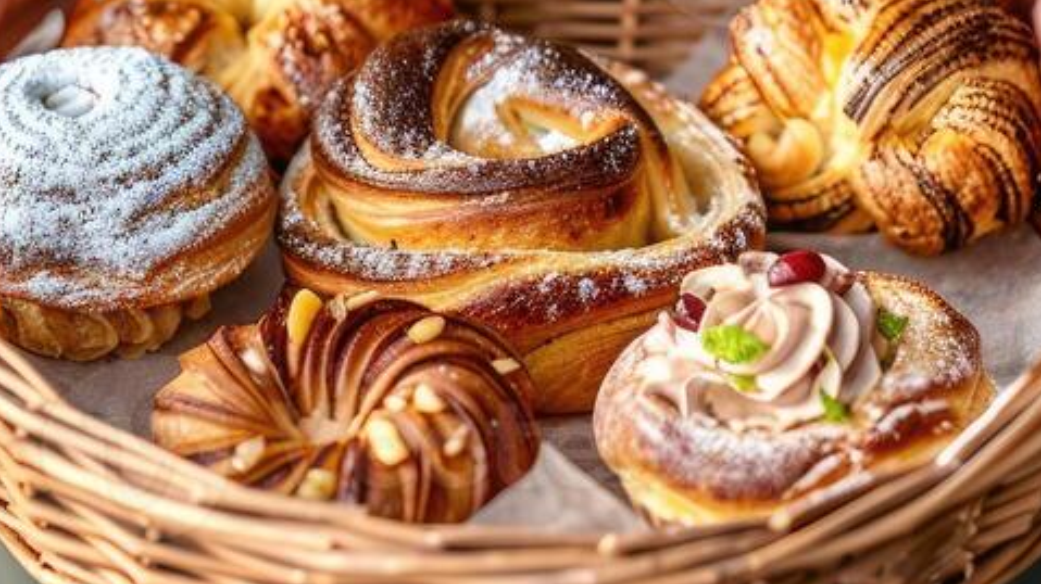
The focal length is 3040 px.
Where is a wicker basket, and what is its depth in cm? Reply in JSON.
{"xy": [522, 582], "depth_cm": 77.6}
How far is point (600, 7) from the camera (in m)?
1.137
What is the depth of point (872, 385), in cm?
88.9
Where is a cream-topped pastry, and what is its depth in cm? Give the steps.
Location: (785, 387)
Endpoints: (598, 435), (976, 335)
Size in the image = √((976 - 598)² + (435 - 335)²) = 391 px
True size ≈ 11.4 cm
Depth = focal length × true size / size in the image = 3040 × 11.4 / 391 = 88.6 cm
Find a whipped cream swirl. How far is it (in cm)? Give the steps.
Location: (766, 346)
Endpoints: (644, 357), (874, 337)
Size in the image = √((874 - 644)² + (357 - 337)²) = 231 px
True size ≈ 6.8 cm
Depth = focal length × true size / size in the image = 3040 × 6.8 / 231 = 89.5 cm
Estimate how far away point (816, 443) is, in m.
0.864
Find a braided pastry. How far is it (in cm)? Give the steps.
Location: (513, 194)
Endpoints: (296, 159), (757, 237)
Size in the image = √((757 - 296)² + (237 - 159)²) = 468 px
True size ≈ 14.7 cm
Depth = focal length × true size / size in the image = 3040 × 14.7 / 468 = 95.5 cm
